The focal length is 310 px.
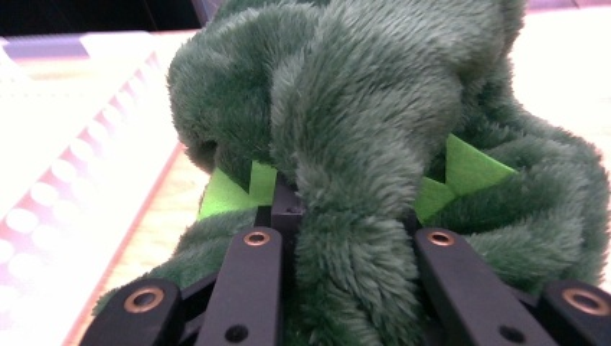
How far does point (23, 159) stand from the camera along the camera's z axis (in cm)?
28.3

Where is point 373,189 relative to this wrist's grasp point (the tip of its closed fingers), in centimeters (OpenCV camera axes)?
(0.7, -0.3, -4.2)

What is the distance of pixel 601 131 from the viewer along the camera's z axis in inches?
8.74

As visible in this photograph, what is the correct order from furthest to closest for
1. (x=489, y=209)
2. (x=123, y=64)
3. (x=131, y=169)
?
1. (x=123, y=64)
2. (x=131, y=169)
3. (x=489, y=209)

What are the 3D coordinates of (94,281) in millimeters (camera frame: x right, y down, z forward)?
(-124, 64, 183)

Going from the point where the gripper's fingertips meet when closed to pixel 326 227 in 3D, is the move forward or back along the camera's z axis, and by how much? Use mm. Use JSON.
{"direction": "back", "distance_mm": 39}

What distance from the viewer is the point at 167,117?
0.234 metres

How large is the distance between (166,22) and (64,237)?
129.4 centimetres

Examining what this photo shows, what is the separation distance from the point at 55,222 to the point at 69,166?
0.093 ft

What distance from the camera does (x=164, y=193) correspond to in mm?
236

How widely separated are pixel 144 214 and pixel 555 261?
23.0cm

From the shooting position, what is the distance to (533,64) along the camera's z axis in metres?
0.282

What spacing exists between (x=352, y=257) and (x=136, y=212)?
19.2 cm

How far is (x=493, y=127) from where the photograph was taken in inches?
3.88

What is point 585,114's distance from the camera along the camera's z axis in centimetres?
23.5

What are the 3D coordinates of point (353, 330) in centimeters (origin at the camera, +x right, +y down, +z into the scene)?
(1.0, 3.4, 6.7)

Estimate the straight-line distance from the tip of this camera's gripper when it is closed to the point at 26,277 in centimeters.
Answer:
14.6

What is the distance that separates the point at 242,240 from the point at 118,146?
15.5 cm

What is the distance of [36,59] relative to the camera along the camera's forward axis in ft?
0.805

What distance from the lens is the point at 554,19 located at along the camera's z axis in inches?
12.86

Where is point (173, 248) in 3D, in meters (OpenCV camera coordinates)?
(-0.086, 0.050, 0.204)

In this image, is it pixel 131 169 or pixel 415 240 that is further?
pixel 131 169

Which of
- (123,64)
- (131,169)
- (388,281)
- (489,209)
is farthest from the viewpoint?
(123,64)

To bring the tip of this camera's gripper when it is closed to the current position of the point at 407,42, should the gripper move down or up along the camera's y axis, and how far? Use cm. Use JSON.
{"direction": "up", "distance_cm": 3.6}

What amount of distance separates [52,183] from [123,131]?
0.053m

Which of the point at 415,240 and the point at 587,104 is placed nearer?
the point at 415,240

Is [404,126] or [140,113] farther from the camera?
[140,113]
